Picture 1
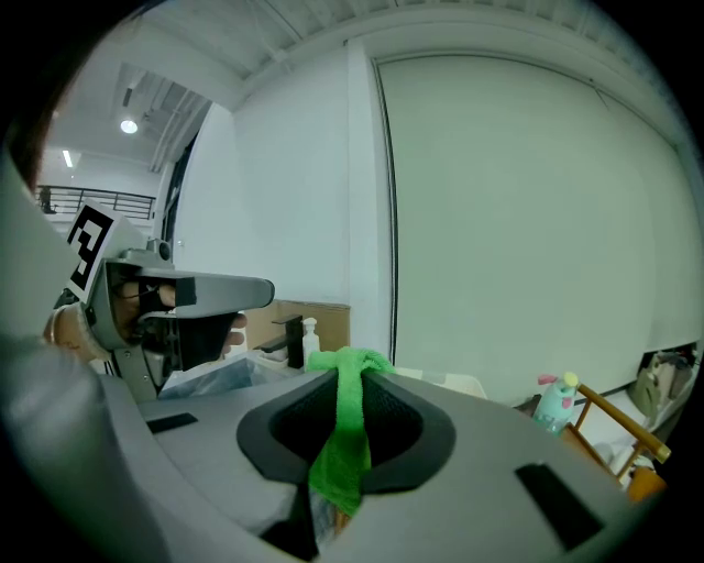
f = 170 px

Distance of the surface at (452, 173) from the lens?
55.5 centimeters
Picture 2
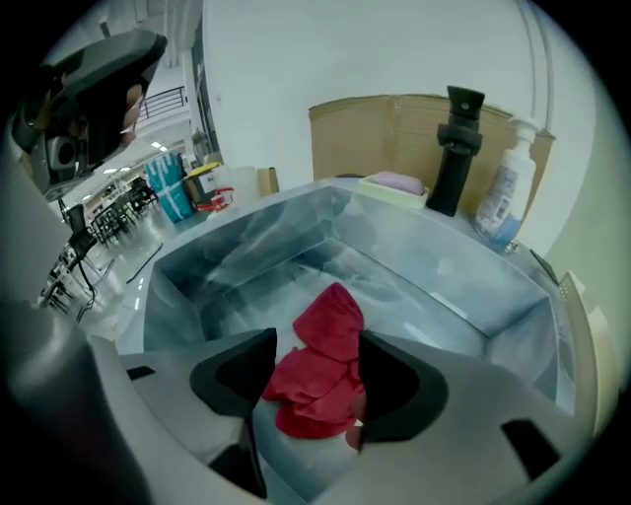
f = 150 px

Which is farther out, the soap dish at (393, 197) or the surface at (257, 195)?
The surface at (257, 195)
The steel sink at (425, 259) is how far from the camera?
20.8 centimeters
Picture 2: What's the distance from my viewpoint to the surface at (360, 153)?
34.3 centimeters
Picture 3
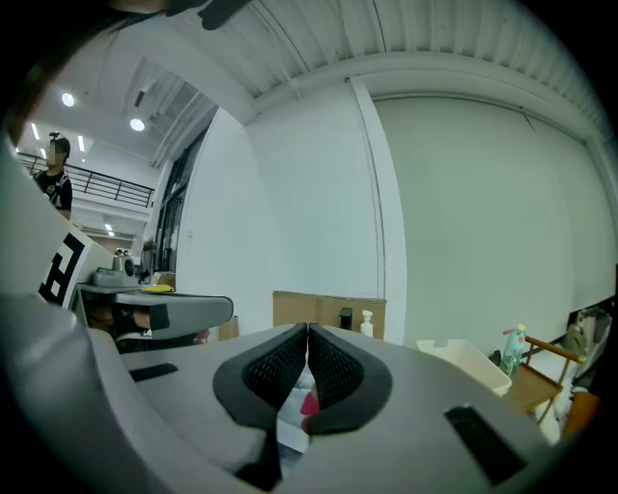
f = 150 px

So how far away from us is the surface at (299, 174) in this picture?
88.1 centimeters
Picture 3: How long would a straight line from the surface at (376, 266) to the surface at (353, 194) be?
39.0 centimeters
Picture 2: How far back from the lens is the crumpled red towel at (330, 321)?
19.7 centimeters
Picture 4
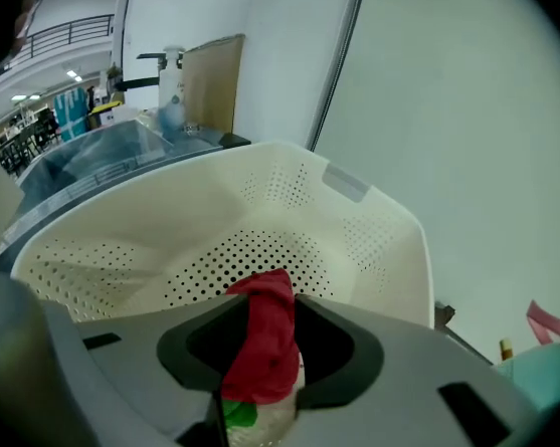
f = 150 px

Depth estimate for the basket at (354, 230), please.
23.7 centimeters
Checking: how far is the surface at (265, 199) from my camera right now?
29.2 centimeters
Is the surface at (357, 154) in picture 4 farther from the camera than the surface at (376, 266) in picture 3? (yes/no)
No
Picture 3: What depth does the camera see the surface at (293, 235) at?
83.9 centimeters
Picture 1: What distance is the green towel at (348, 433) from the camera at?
9.0 centimeters
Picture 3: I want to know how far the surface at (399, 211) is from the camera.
59.6 centimeters
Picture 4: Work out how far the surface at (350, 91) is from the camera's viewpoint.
28.3 centimeters
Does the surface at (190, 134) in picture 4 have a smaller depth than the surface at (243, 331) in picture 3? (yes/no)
Yes
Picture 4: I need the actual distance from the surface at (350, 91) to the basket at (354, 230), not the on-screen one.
34.5 centimeters
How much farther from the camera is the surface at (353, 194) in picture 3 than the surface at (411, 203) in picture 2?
52.4 centimeters
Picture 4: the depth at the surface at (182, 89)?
20.0 centimeters
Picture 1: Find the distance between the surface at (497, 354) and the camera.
52.0 centimeters
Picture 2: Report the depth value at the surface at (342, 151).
38.0 centimeters
